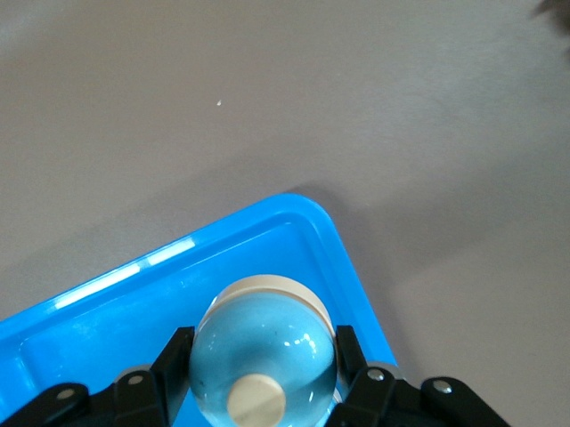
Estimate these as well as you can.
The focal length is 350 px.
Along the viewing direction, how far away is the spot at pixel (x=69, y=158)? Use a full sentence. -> Along the camera's viewing axis, the spot at pixel (x=69, y=158) is 29.6 centimetres out.
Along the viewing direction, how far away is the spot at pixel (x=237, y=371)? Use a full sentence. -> Along the camera's viewing axis, the spot at pixel (x=237, y=371) is 12.0 centimetres out.
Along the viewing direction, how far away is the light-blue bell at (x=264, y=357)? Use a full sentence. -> Along the camera's viewing axis, the light-blue bell at (x=264, y=357) is 12.0 centimetres out.
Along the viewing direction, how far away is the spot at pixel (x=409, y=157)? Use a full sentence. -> Along the camera's viewing axis, the spot at pixel (x=409, y=157) is 27.0 centimetres out.
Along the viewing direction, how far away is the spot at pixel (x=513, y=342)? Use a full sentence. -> Along the camera's viewing axis, the spot at pixel (x=513, y=342) is 27.5 centimetres out.
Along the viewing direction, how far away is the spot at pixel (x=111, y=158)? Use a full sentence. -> Along the camera's viewing axis, the spot at pixel (x=111, y=158) is 29.3 centimetres out.
